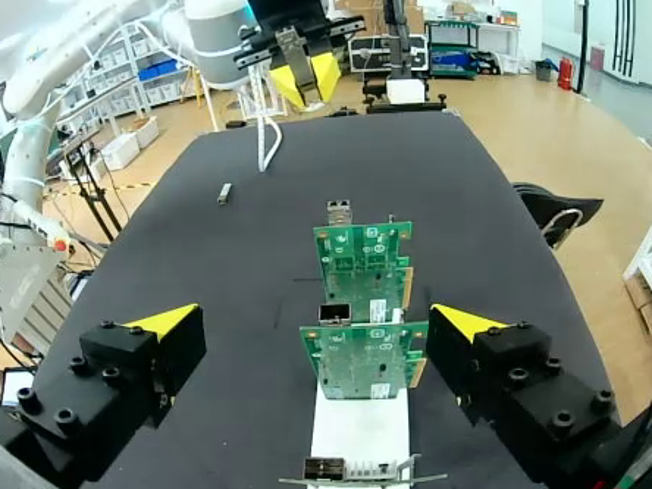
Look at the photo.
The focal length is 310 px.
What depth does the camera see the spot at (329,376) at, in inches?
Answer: ~8 inches
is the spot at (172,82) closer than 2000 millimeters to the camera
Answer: no
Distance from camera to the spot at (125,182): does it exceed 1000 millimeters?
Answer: yes
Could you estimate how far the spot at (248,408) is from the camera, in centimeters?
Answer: ~26 centimeters
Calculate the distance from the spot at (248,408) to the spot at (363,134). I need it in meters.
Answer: ~0.56 meters
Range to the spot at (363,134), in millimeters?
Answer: ~624 millimeters
